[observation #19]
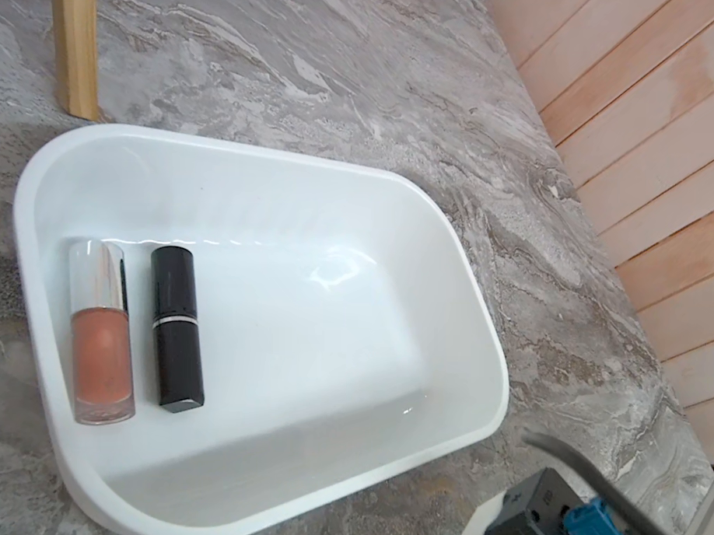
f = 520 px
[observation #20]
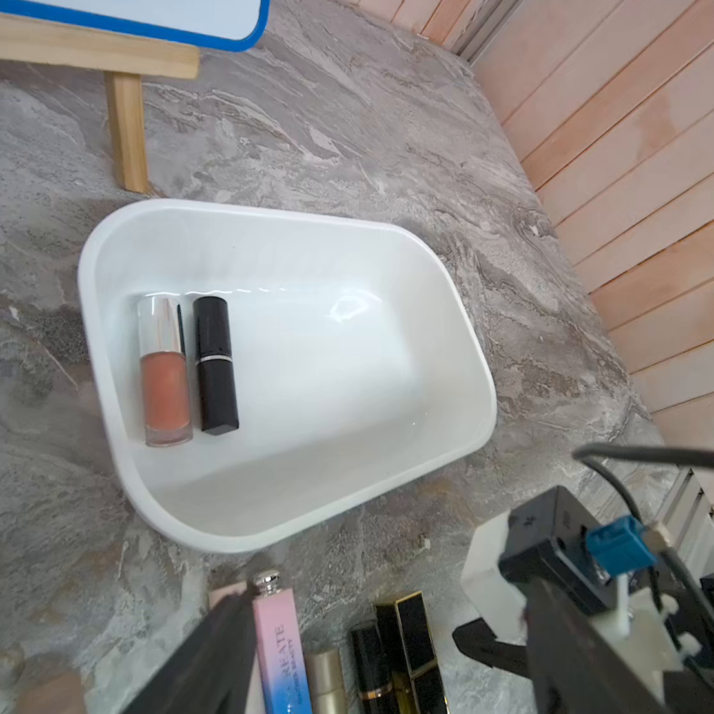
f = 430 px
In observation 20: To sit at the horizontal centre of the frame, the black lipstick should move right.
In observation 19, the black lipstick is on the left.
